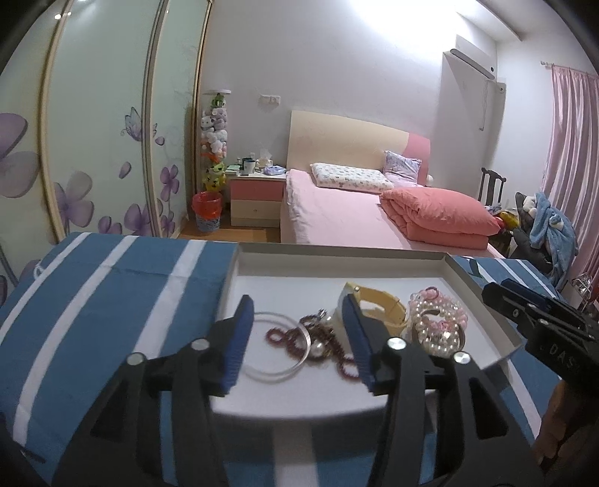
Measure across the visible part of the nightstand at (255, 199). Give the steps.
True size: about 46.4 cm
Edges: (255, 226), (256, 172)
Size in the image = sqrt((256 - 255)^2 + (226 - 172)^2) = 54 px
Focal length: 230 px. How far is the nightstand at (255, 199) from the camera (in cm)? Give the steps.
Depth = focal length * true size / size in the image = 230 * 46.4 / 54 = 197.6 cm
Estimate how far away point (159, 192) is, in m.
1.330
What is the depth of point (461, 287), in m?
0.280
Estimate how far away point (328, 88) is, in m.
1.751
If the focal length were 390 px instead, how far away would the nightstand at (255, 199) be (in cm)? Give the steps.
Depth = focal length * true size / size in the image = 390 * 46.4 / 54 = 335.1 cm
